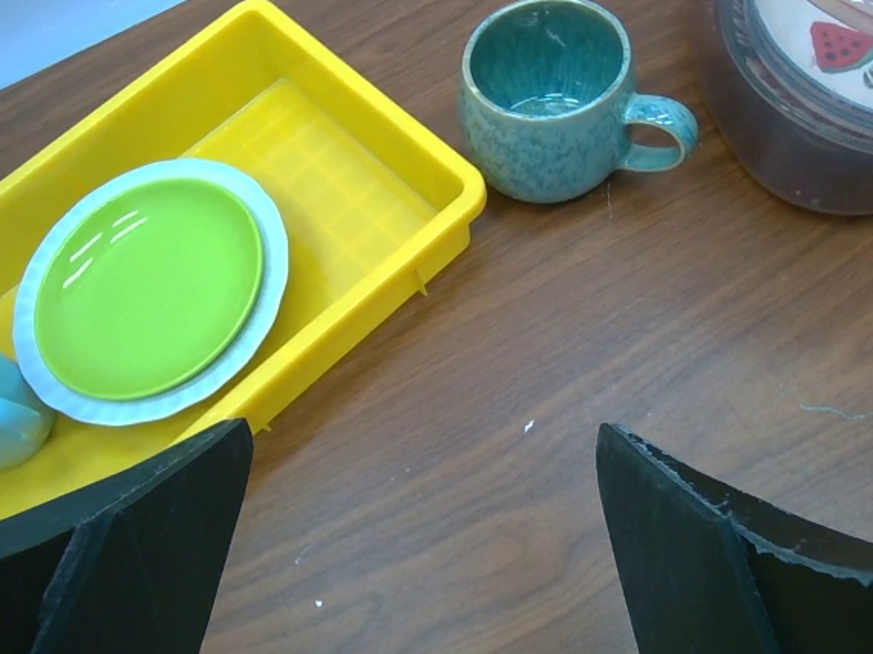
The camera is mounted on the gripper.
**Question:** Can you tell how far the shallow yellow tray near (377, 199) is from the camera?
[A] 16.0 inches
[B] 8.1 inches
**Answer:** A

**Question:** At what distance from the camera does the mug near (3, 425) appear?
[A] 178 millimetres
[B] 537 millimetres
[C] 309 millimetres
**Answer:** C

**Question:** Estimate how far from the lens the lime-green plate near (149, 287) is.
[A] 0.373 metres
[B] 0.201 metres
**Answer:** A

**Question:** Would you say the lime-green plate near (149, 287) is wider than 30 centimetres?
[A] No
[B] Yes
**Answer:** A

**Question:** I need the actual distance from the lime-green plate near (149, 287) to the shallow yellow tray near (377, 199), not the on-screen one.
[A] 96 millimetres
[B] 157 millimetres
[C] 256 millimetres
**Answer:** B

